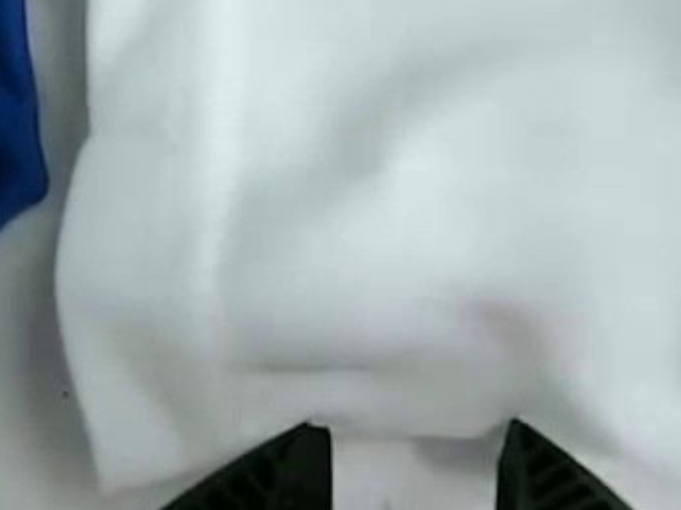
1. Could you estimate how far the point at (147, 303) is from the camera?
About 5.4 inches.
2. Could you estimate how far the point at (543, 80) is from the camera?
About 5.4 inches.
3. Could you estimate how far the point at (426, 242) is from the camera?
About 5.4 inches.
4. Could you estimate how far the point at (272, 182) is from the camera?
About 5.6 inches.
5. Could you estimate how far the point at (466, 489) is from the camera?
About 5.3 inches.
6. Could you estimate how far the point at (497, 10) is from the camera?
About 5.1 inches.
7. Camera-to-point at (278, 182) range?
About 5.6 inches.
